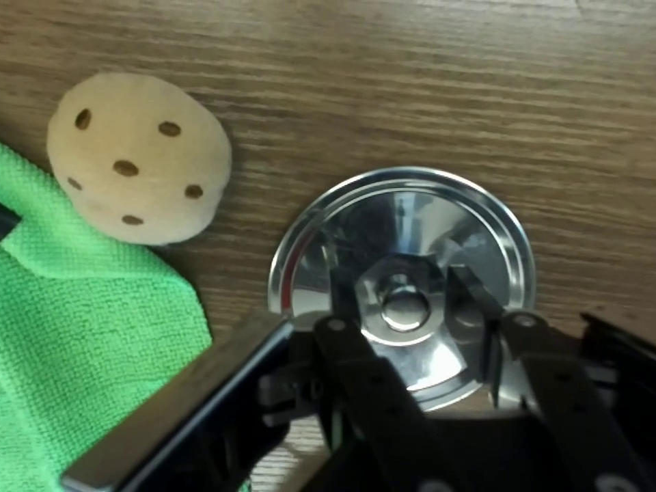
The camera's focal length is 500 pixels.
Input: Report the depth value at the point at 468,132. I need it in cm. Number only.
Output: 17.5
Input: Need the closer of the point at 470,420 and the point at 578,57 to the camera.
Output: point at 470,420
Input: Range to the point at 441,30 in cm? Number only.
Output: 16.6
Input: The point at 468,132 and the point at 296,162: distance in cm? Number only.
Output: 6.1
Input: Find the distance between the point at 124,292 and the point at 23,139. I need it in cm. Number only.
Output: 6.4
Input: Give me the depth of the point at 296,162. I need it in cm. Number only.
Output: 17.8
